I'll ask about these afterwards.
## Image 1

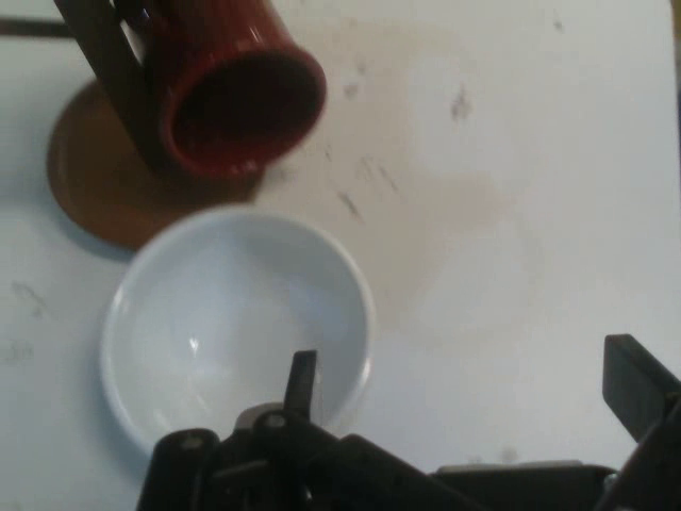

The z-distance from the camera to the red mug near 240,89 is 16.6 inches.
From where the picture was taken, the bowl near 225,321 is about 15.6 inches away.
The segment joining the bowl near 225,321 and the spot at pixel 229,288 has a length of 0.8 inches.
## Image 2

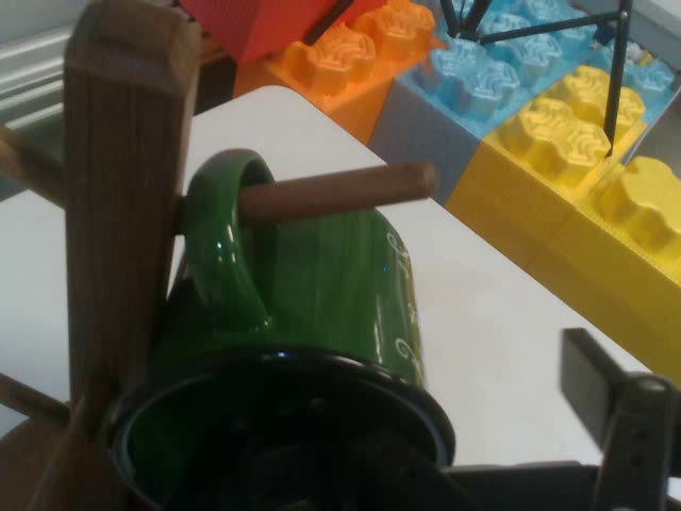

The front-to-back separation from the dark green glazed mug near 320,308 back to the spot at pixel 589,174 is 31.6 inches.
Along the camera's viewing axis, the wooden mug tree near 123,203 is 5.5 inches out.
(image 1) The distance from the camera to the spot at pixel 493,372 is 15.8 inches.
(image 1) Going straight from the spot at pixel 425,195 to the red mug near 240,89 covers 5.7 inches.
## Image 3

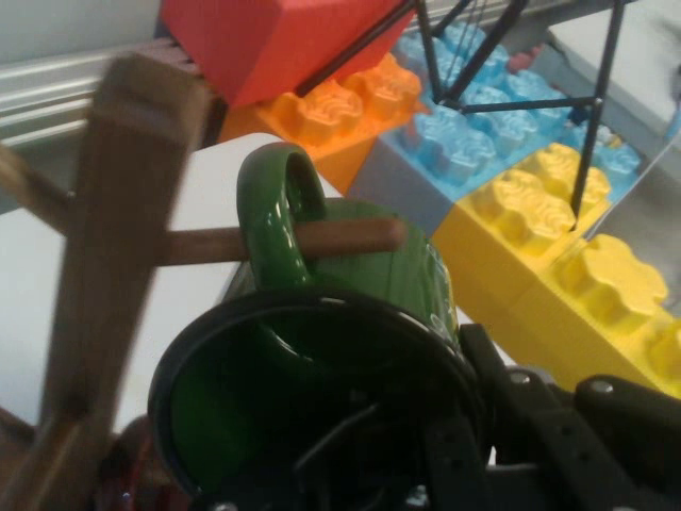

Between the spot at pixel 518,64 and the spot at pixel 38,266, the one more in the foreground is the spot at pixel 38,266.
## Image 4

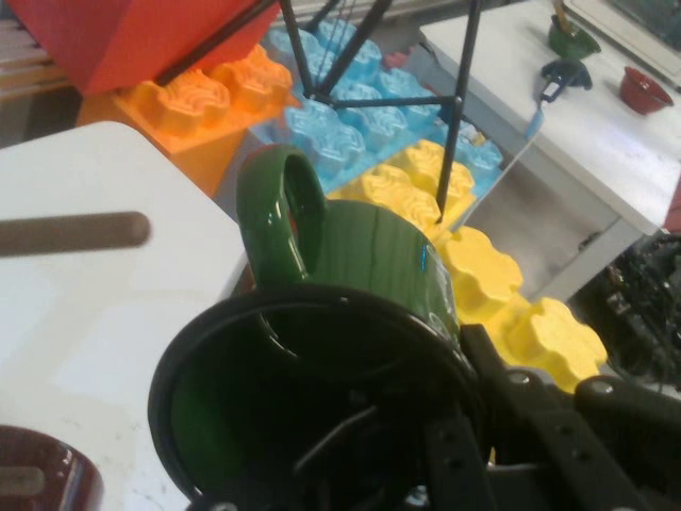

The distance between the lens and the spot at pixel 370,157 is 44.0 inches.
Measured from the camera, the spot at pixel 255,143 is 39.1 inches away.
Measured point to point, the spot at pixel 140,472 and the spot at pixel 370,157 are 30.6 inches apart.
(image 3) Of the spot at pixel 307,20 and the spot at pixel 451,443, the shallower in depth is the spot at pixel 451,443.
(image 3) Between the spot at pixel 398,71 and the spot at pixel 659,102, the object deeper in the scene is the spot at pixel 659,102.
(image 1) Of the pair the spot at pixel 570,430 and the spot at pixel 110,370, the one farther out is the spot at pixel 570,430.
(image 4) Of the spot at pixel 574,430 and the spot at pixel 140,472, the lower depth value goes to the spot at pixel 574,430.
